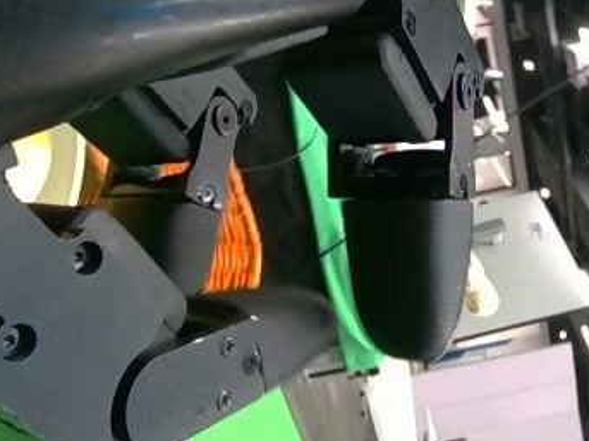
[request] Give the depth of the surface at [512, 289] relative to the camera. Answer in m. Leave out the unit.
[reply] 1.503
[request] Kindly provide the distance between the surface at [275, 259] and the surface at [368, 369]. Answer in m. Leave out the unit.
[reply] 0.255
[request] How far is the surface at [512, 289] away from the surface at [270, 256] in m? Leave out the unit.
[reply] 0.671
